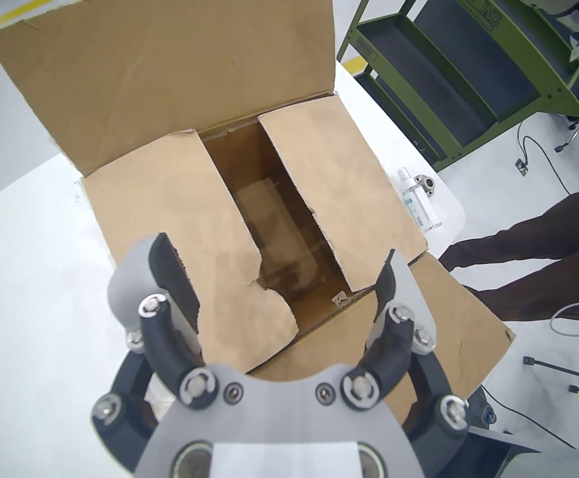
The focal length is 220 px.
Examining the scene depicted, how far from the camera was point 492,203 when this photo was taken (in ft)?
4.48

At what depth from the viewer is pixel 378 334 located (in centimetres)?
7.9

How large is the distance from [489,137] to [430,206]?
59.3 cm

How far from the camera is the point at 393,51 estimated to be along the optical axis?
2.779 ft

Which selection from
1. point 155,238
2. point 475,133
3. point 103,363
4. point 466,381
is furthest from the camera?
point 475,133

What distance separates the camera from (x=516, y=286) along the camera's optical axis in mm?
649

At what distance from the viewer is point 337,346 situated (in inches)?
8.17

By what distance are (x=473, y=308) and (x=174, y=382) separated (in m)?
0.28

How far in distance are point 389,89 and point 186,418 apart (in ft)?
4.59

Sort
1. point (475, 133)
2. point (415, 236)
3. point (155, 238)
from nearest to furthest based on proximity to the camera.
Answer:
1. point (155, 238)
2. point (415, 236)
3. point (475, 133)

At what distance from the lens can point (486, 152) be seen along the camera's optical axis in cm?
148.8

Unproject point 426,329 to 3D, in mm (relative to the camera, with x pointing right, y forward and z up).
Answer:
(57, 82, -34)

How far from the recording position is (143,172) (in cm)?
20.9

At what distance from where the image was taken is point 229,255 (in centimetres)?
20.9

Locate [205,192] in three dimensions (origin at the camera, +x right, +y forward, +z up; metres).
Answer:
(-0.077, 0.217, 0.050)

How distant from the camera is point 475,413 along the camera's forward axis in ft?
2.17

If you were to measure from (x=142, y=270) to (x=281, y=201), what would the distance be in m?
0.33

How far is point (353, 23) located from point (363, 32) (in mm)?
57

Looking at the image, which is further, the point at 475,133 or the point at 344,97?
the point at 475,133

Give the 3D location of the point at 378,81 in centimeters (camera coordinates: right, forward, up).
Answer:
(50.3, 107.1, 82.9)

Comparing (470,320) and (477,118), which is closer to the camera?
(470,320)

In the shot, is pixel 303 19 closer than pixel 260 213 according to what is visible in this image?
Yes

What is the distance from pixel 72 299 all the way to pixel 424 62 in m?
1.41
